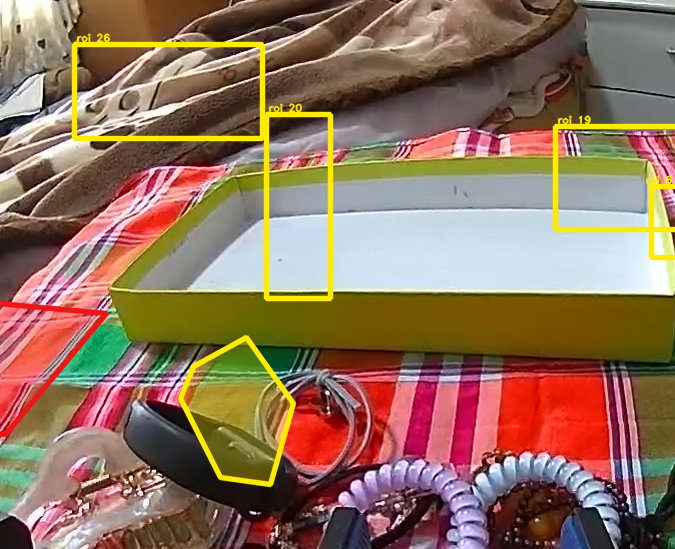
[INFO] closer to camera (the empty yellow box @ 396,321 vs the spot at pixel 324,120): the empty yellow box @ 396,321
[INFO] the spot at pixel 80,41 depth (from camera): 95.1 inches
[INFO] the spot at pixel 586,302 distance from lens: 8.8 inches
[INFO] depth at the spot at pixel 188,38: 57.8 inches
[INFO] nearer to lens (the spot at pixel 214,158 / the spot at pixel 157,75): the spot at pixel 214,158
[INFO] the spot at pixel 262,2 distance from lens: 58.9 inches
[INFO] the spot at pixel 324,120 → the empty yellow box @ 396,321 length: 20.3 inches
